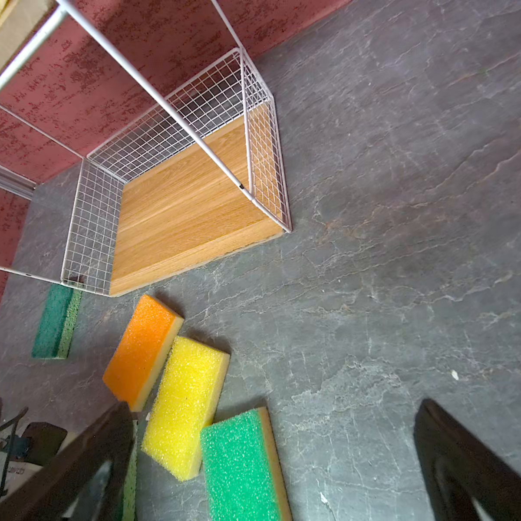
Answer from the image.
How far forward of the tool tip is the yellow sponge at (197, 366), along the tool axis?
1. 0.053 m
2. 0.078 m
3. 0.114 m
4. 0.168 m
4.
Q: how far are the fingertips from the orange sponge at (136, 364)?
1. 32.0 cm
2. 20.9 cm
1.
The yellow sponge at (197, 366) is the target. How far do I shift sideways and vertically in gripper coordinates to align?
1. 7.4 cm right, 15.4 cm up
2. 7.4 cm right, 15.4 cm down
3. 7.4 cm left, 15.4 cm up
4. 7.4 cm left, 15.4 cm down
4.
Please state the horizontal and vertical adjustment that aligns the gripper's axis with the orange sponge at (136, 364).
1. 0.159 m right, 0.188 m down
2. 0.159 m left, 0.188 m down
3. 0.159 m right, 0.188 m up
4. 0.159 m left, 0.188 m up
2.
